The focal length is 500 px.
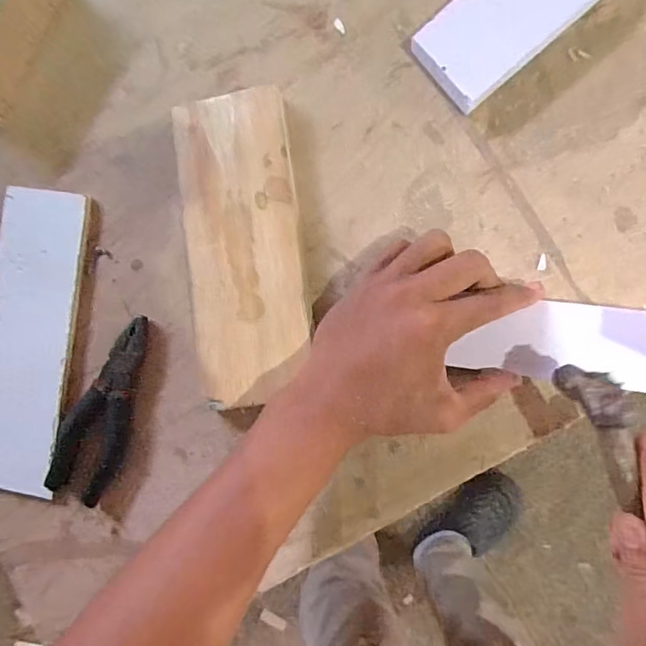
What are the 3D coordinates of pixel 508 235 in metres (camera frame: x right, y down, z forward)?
(0.128, -0.060, 0.344)

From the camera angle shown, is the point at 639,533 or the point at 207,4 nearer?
the point at 639,533

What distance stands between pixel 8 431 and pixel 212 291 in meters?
0.193

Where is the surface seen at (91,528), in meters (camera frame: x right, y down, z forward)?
(-0.183, 0.162, 0.393)

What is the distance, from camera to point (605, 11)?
0.335 metres

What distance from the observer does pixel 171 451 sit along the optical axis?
386mm

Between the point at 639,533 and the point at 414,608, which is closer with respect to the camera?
the point at 639,533

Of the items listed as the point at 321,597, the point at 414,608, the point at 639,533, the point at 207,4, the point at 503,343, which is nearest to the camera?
the point at 639,533

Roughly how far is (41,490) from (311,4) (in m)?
0.420

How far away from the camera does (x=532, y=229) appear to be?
1.118 ft

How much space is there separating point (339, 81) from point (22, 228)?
10.51 inches

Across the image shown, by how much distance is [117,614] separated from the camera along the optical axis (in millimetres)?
261

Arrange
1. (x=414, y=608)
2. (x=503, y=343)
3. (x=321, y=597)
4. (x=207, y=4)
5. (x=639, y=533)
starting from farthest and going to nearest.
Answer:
(x=414, y=608)
(x=321, y=597)
(x=207, y=4)
(x=503, y=343)
(x=639, y=533)

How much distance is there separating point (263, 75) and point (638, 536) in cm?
38.5

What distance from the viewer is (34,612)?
0.432 meters

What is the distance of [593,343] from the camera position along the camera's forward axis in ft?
1.045

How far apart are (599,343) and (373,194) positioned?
18.0 cm

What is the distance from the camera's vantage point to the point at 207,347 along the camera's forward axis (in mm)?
364

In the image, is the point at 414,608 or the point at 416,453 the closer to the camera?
the point at 416,453

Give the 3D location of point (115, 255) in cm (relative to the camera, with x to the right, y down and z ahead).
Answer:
(-16.2, -5.3, 38.8)

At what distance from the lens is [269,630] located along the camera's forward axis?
120.5 centimetres

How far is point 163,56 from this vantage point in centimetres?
38.2

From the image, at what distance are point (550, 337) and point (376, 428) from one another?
0.131 meters
